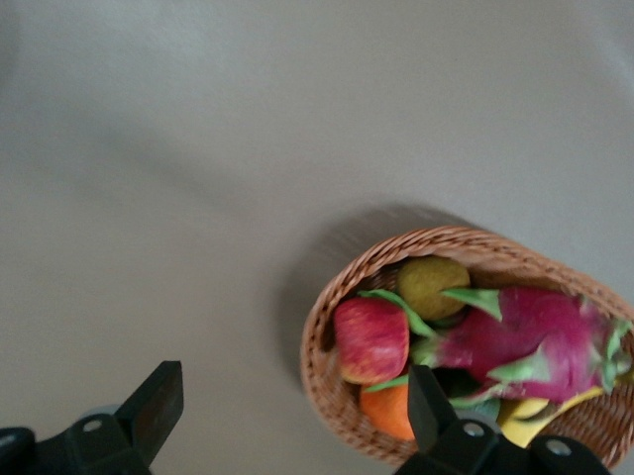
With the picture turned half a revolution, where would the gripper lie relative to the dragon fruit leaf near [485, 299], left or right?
Right.
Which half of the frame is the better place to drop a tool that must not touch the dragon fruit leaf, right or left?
Left.
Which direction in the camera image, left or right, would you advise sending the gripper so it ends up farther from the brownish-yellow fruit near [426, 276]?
Left.
